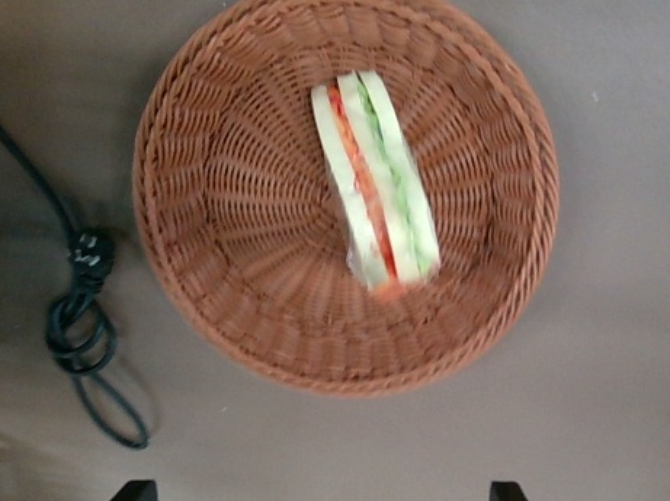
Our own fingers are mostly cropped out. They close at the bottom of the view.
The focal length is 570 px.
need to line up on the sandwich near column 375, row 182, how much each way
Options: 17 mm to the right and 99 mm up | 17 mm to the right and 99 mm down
17 mm to the right and 99 mm up
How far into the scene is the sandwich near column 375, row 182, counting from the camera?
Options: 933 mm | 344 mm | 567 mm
344 mm
